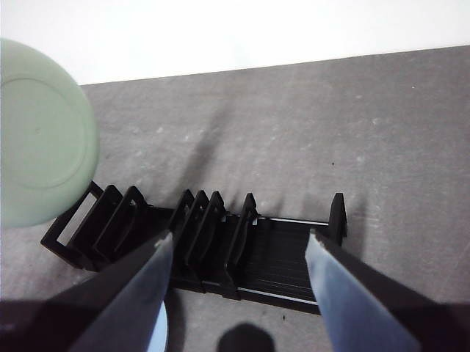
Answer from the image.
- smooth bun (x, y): smooth bun not found
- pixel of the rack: (214, 237)
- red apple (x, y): not in this picture
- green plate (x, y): (40, 132)
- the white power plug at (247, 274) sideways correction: no white power plug in this image
